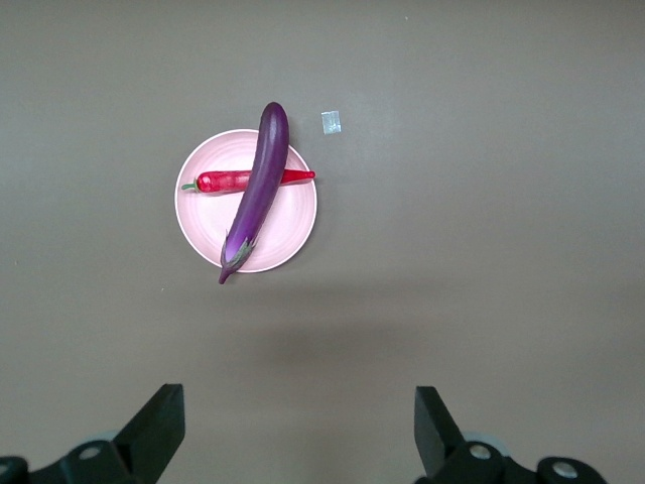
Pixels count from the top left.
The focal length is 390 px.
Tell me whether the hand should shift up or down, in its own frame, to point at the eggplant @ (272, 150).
To aim directly at the eggplant @ (272, 150), the end effector must shift, in its own frame, up.
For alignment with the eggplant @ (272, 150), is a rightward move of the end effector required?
no
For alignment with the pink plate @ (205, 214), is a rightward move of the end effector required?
no
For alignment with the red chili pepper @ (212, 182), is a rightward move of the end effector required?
no
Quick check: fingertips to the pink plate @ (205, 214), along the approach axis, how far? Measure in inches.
That'd be 16.0 inches.
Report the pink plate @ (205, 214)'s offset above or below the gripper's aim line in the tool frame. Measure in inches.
The gripper's vertical error to the pink plate @ (205, 214), expressed in its own frame, is 2.9 inches up.
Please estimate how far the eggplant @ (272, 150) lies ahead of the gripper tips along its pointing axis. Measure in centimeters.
Roughly 34.2 centimeters ahead of the tips.
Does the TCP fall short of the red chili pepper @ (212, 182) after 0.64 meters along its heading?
no
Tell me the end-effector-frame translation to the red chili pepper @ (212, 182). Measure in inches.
The gripper should go 5.6 inches to the left, 4.6 inches up and 14.7 inches forward.
